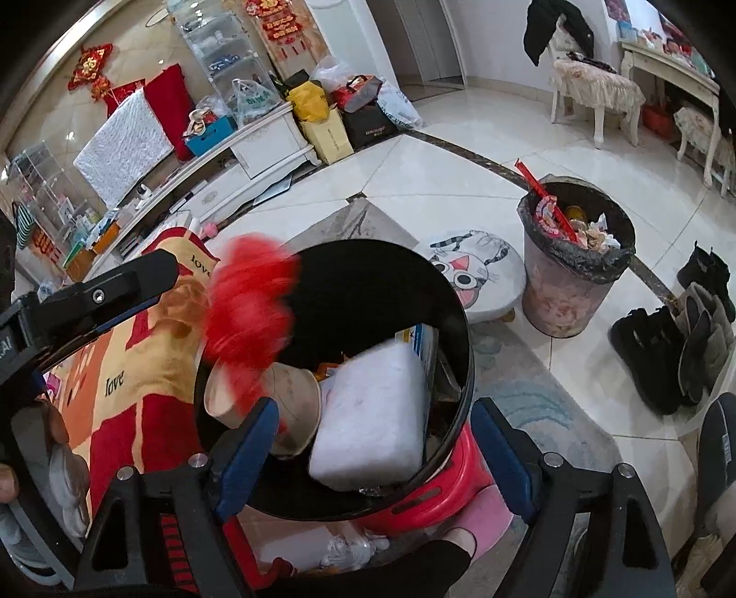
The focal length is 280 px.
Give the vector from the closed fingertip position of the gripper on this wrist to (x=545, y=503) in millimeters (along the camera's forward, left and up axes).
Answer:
(-78, -43, -8)

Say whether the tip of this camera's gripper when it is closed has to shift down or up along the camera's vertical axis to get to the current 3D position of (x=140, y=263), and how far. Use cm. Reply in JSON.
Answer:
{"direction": "up", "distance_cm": 6.2}

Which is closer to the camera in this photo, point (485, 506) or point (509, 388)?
point (485, 506)

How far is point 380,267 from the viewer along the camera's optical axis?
216 mm

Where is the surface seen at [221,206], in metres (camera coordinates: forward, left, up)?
(1.456, 0.918, 0.739)

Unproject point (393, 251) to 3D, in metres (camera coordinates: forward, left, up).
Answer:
(0.199, -0.016, 0.054)

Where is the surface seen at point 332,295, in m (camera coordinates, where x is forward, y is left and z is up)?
(0.247, 0.033, 0.028)

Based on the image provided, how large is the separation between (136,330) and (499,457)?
0.359 metres

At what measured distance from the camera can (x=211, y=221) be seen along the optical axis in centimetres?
149.6

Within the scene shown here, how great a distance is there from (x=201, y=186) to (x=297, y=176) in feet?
2.052

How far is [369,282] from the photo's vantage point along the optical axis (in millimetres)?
232

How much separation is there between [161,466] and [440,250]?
62.1 cm

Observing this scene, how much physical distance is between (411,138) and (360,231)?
0.927m

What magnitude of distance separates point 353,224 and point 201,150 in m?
1.115

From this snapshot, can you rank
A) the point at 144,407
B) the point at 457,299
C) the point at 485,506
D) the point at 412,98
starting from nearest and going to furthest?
the point at 457,299
the point at 144,407
the point at 485,506
the point at 412,98

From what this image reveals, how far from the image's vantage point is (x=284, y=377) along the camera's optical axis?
211mm

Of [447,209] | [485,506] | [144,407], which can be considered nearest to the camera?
[144,407]

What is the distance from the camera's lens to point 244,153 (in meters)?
1.308

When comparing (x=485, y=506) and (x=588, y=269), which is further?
(x=485, y=506)

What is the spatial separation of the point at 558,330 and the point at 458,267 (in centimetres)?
27.8

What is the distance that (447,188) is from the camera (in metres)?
1.020

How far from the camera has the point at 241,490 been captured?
0.064 metres

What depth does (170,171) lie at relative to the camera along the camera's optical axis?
4.559ft

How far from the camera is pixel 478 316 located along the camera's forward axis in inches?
19.88

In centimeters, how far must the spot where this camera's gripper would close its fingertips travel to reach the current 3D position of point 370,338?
14.5

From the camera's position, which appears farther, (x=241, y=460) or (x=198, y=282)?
(x=198, y=282)

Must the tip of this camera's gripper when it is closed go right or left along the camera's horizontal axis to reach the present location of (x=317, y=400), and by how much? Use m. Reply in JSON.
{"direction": "left", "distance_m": 0.045}
